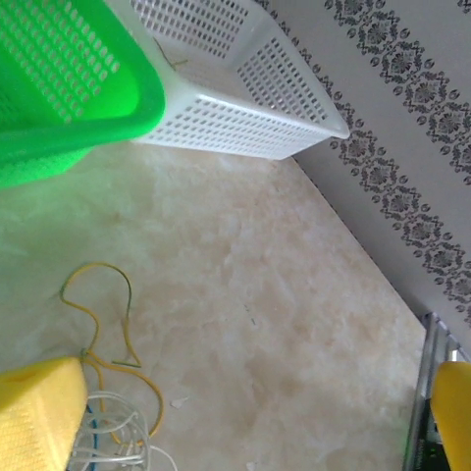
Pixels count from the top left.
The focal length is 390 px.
Operator: Of two statements, 'the green plastic basket @ (51,80) is left of the centre' and 'the green plastic basket @ (51,80) is right of the centre', which is false, the first or the second?
Robot: the second
Operator: In normalised coordinates running from -1 at the right edge to +1 at the left edge, is the green plastic basket @ (51,80)'s horizontal coordinate positive or negative?
Robot: positive
